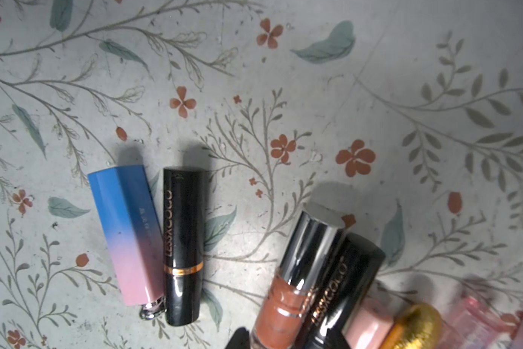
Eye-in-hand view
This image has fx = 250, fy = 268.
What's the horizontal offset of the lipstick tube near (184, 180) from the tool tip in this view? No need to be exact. 2 inches to the left
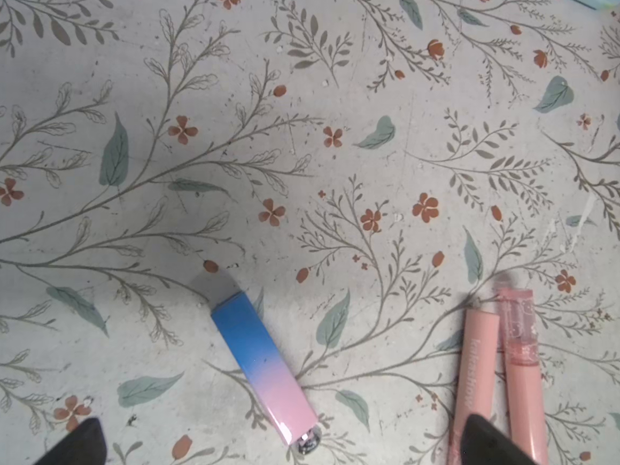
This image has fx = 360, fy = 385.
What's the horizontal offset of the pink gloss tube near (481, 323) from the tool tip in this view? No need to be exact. 4 inches to the right
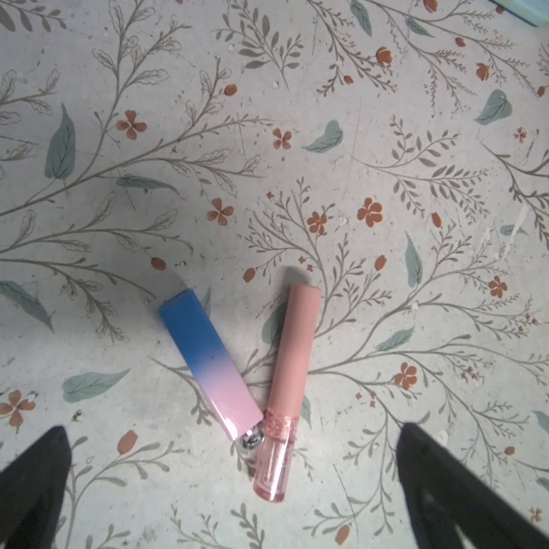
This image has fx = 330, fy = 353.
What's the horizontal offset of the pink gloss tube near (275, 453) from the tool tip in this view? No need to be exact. 1 inch to the right
